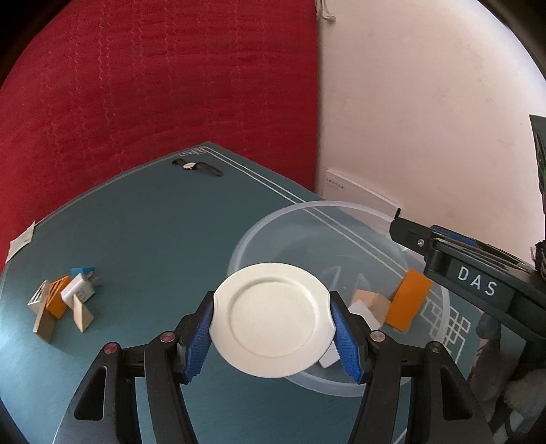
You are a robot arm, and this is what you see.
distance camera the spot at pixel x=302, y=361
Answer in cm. 8.6 cm
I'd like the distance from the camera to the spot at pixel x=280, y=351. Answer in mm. 92 mm
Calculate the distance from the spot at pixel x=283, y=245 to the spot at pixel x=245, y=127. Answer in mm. 572 mm
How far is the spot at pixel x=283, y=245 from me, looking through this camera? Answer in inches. 9.9 in
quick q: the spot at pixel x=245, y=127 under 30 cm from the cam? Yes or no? No
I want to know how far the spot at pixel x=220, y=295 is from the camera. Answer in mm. 109 mm
